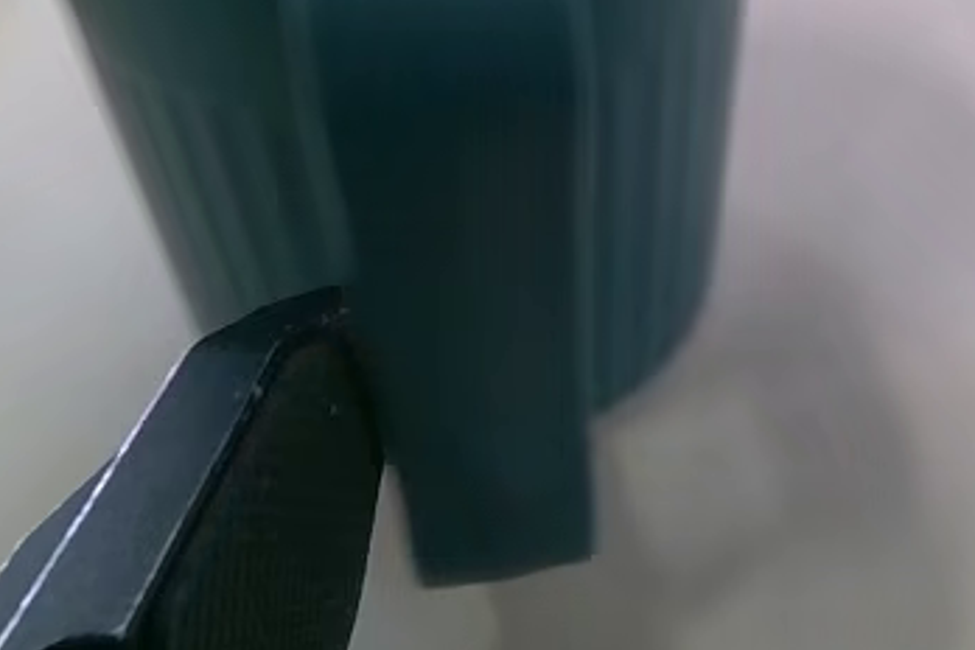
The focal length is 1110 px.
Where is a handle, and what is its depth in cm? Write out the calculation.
Location: (455, 189)
Opposite edges: (344, 189), (588, 154)
Size in pixels = √((588 - 344)² + (189 - 154)²) = 246 px
Real size ≈ 1.6 cm
Distance from the camera = focal length × real size / size in pixels = 1110 × 1.6 / 246 = 7.2 cm
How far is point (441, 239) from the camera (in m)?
0.074
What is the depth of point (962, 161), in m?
0.163
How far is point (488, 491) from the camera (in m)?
0.097
